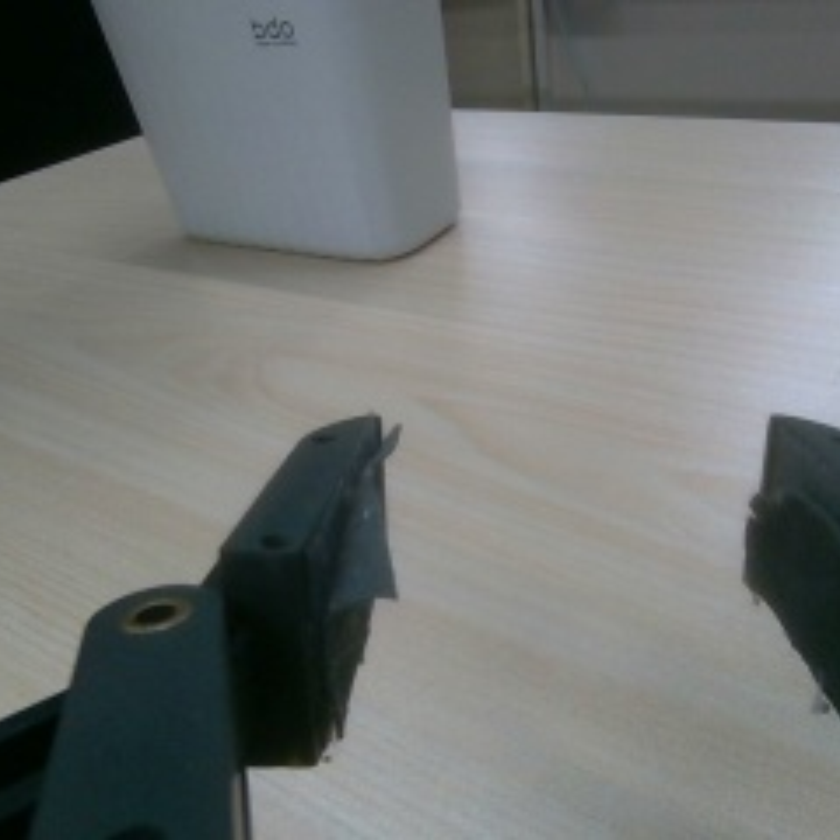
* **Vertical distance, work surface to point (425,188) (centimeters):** 3
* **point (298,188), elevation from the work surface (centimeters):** 3
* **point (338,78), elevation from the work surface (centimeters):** 8
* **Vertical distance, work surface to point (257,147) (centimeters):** 5
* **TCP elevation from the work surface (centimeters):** 6
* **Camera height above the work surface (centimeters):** 13
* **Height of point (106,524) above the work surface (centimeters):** 0
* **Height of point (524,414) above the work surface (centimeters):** 0
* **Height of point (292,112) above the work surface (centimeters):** 7
